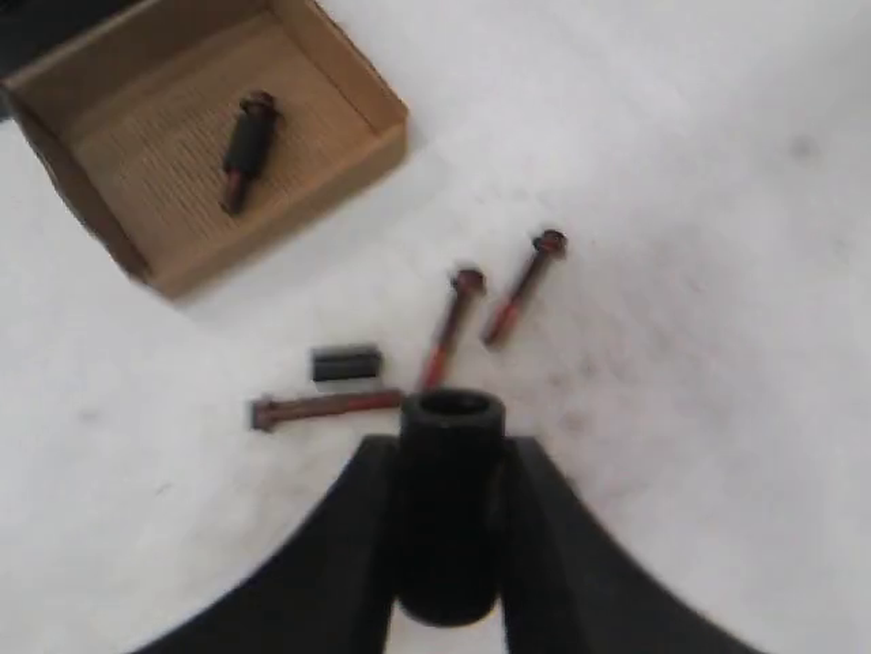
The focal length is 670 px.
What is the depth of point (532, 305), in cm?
37.5
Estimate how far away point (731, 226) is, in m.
0.402
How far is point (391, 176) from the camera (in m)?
0.395
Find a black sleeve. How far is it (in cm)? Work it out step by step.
Location: (449, 506)
Opposite edges: (442, 626), (454, 389)
Span in the image = √((454 - 442)² + (626 - 389)²) = 237 px
True span ≈ 3.7 cm
Distance from the camera = focal length × true span / span in the image = 670 × 3.7 / 237 = 10.5 cm
